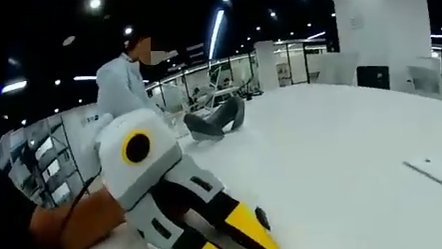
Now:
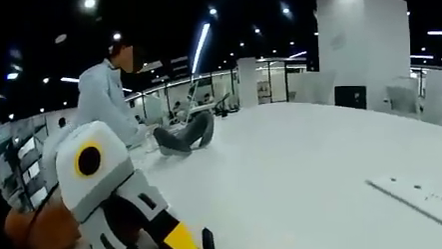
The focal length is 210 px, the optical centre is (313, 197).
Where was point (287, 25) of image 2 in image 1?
[303, 7]
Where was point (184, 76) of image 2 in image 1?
[201, 62]
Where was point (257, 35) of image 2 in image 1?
[273, 19]
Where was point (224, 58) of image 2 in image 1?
[241, 42]
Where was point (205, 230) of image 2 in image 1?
[257, 209]
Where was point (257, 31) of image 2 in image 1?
[273, 15]
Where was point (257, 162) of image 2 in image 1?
[295, 144]
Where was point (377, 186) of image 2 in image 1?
[414, 167]
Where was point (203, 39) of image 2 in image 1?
[217, 26]
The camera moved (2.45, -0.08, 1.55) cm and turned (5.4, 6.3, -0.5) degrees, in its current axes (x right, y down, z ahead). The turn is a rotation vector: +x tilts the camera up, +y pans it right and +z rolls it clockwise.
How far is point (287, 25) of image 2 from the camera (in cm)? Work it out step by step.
In image 1: (303, 7)
Lens distortion: too large to triangulate
Estimated depth ≈ 376.1 cm
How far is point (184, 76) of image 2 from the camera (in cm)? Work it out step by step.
In image 1: (201, 62)
Lens distortion: too large to triangulate
Estimated depth ≈ 471.3 cm
